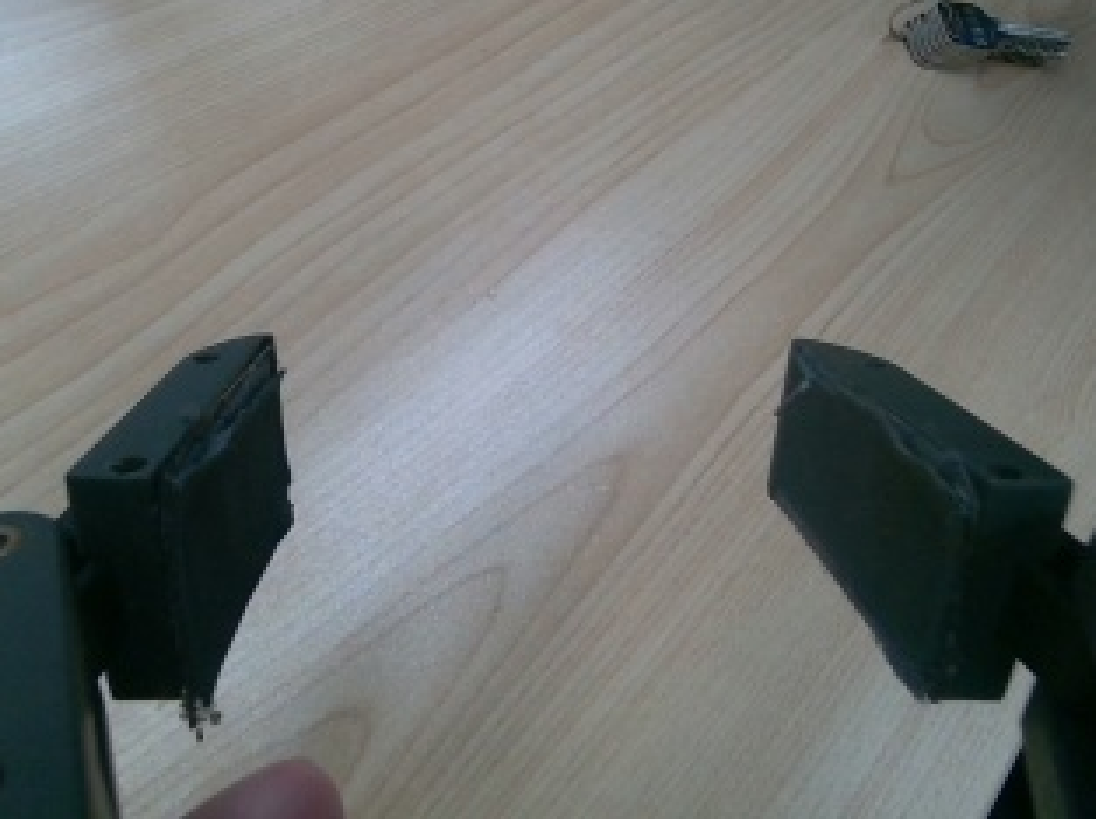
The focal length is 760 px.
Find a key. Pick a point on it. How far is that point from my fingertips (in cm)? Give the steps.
Where the fingertips would meet: at (517, 366), depth ~ 10.8 cm
Key: at (975, 33), depth ~ 26.7 cm
Forward = object depth - fingertip depth = 26.7 - 10.8 = 15.9 cm
Right of the fingertips ~ 17.0 cm
Down from the fingertips ~ -12.5 cm
Total distance = sqrt(forward**2 + right**2 + down**2) = sqrt(15.9**2 + 17.0**2 + (-12.5)**2) = 26.4 cm
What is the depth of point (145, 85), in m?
0.223
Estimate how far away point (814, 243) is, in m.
0.220
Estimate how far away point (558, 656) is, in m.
0.155
